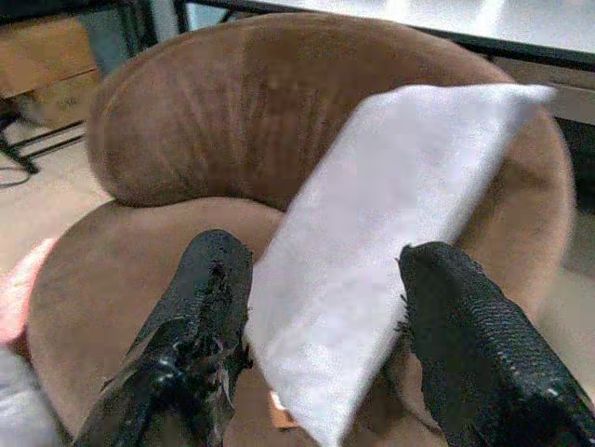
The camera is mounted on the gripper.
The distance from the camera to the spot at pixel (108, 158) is 738 millimeters.
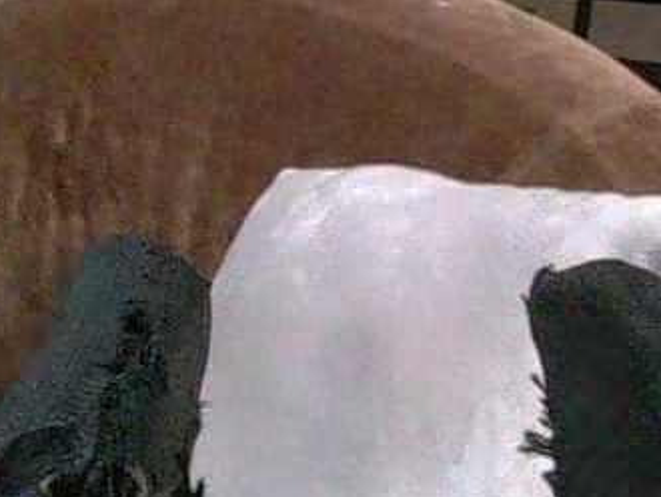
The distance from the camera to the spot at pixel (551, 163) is 438 millimeters.
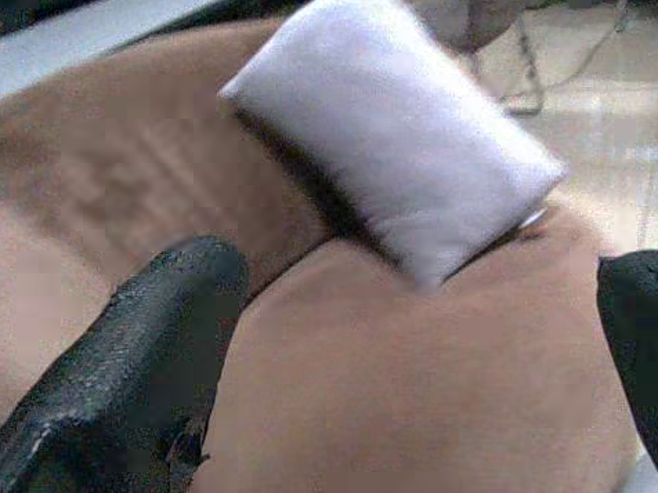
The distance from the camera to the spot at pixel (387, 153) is 686 millimeters.
